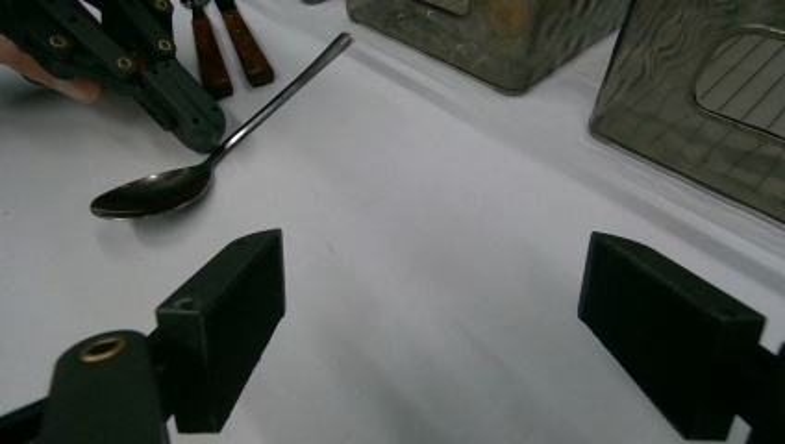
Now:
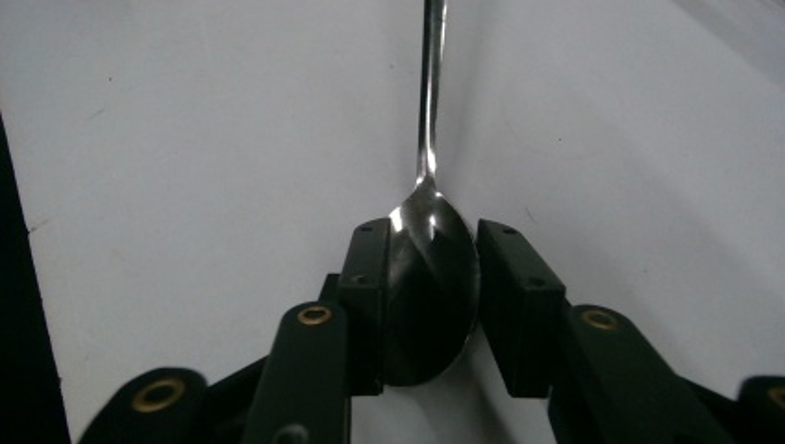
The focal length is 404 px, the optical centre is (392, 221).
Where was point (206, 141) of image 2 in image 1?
[87, 244]
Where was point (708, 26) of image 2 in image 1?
[450, 112]
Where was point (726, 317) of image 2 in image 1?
[466, 287]
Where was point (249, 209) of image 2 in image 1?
[118, 286]
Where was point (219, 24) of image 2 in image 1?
[105, 162]
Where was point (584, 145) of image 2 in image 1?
[369, 196]
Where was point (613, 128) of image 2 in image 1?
[389, 182]
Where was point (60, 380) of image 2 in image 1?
out of view
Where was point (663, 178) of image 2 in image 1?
[423, 207]
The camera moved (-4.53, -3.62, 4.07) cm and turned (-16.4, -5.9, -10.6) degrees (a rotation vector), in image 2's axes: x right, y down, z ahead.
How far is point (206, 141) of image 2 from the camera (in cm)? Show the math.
Same point in image 1: (87, 244)
Lens distortion: small
With the camera's turn undone = (87, 244) rotated by (16.4, 5.9, 10.6) degrees = (148, 77)
Parallax in y = 77 - 141 = -64 px
Pixels from centre = 77 - 221 = -144 px
Depth = (focal length · move down - pixels from centre · move ahead) / parallax = (404 · (-3.62) - (-144) · 4.07) / (-64) = (-1462.48 - (-586.08)) / (-64) = -876.4 / (-64) = 13.7 cm
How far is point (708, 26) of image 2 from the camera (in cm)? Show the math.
Same point in image 1: (450, 112)
Lens distortion: small
With the camera's turn undone = (450, 112) rotated by (16.4, 5.9, 10.6) degrees = (538, -11)
Parallax in x = 538 - 708 = -170 px
Pixels from centre = 538 - 392 = 146 px
Depth = (focal length · move right - pixels from centre · move ahead) / parallax = (404 · (-4.53) - 146 · 4.07) / (-170) = (-1830.12 - 594.22) / (-170) = -2424.34 / (-170) = 14.3 cm
